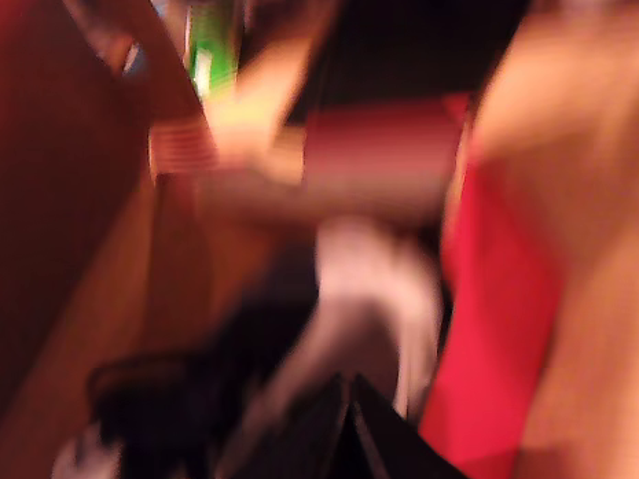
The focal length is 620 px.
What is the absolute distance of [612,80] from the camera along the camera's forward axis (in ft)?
1.14

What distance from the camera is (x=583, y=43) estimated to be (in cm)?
37.4

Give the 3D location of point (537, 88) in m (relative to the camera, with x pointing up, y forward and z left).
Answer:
(0.091, 0.377, -0.132)

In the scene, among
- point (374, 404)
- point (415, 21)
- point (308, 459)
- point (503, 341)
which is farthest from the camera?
point (415, 21)

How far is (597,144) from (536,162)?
0.03m

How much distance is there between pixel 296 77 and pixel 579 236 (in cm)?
31.5

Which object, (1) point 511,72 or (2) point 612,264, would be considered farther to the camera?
(1) point 511,72

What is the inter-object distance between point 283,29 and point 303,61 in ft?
0.21

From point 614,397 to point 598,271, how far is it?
63 mm

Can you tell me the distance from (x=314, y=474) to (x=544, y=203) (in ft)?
0.92

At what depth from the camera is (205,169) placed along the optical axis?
1.161 feet

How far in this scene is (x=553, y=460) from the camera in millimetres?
264

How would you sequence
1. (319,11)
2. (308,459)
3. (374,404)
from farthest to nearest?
(319,11) > (374,404) > (308,459)

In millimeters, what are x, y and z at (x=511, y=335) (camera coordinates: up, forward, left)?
(-41, 265, -83)

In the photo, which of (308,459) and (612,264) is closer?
(308,459)

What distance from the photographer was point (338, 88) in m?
0.50

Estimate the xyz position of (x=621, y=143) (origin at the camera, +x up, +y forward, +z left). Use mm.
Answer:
(50, 324, -157)

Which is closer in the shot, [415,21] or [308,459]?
[308,459]

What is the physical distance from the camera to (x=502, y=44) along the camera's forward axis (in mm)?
410

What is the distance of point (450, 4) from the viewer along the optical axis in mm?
463

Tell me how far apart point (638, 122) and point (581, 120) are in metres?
0.03

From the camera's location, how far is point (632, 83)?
0.34m

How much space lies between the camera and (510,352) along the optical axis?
26.3 cm
